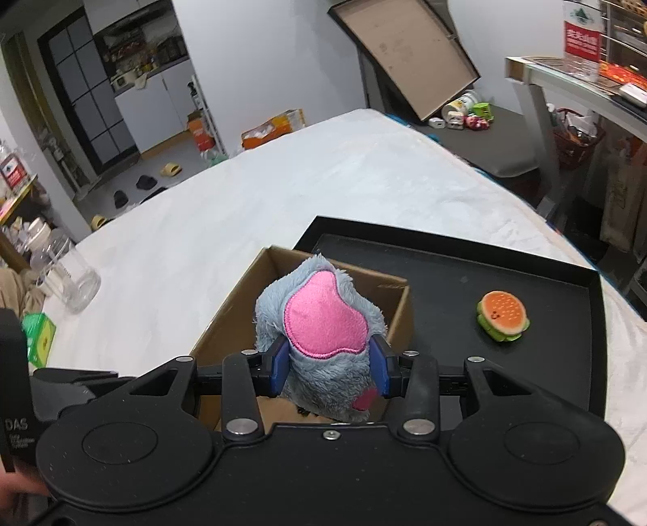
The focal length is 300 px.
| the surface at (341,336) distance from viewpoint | 0.13 meters. |
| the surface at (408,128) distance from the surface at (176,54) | 2.66 meters. |
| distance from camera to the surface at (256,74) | 1.34 meters. |
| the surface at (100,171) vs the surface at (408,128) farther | The surface at (100,171). |
